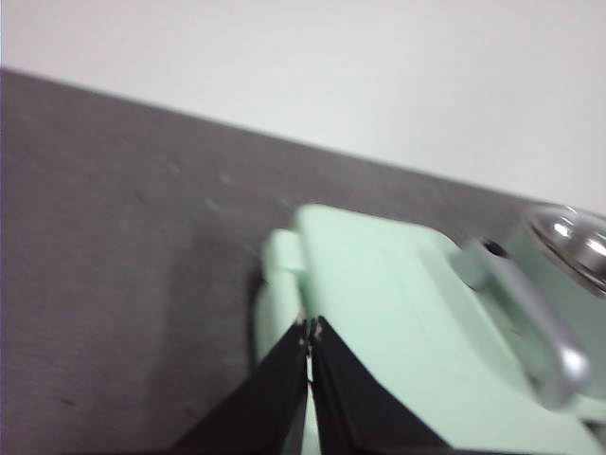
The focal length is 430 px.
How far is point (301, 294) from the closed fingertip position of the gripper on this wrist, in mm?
187

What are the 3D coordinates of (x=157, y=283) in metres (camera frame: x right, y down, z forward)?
(-0.129, 0.047, 0.365)

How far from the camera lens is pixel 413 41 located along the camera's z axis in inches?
26.77

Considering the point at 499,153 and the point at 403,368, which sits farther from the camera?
the point at 499,153

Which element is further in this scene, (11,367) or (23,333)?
(23,333)

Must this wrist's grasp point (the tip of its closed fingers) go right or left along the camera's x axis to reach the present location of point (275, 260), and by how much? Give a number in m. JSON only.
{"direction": "left", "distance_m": 0.027}

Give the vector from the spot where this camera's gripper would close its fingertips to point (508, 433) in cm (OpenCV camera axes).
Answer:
(10.8, 8.3, 11.3)

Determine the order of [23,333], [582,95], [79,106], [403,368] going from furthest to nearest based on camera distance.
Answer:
[582,95]
[79,106]
[23,333]
[403,368]

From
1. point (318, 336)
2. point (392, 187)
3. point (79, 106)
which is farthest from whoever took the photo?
point (392, 187)

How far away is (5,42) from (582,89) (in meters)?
0.933

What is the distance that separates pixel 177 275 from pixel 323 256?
141mm

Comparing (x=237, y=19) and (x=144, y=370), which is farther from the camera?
(x=237, y=19)

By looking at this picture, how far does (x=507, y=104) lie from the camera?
2.539 feet

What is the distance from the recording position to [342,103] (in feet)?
2.361

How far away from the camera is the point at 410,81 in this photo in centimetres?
71.8

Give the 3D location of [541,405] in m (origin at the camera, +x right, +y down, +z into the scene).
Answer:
(0.140, 0.108, 0.262)

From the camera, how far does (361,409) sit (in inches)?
3.00

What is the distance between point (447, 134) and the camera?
78.9cm

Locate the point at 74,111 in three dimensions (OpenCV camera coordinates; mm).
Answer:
(-308, -152, 565)

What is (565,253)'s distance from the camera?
328mm

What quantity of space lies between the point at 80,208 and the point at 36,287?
110 mm

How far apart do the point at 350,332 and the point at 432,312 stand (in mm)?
73

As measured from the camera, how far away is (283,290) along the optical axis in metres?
0.298

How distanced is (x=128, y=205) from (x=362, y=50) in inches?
17.20

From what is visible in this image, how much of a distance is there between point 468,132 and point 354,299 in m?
0.609

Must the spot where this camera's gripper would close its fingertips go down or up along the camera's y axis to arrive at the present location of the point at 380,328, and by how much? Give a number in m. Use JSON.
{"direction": "down", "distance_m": 0.034}

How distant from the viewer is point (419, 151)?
801 mm
